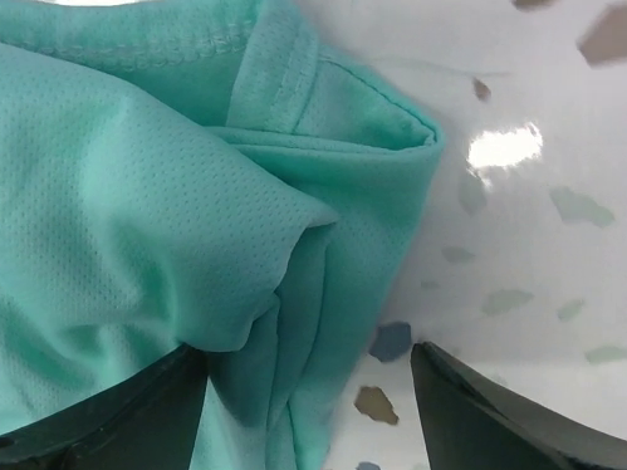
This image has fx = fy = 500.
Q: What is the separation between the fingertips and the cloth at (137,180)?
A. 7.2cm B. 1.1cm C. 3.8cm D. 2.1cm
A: A
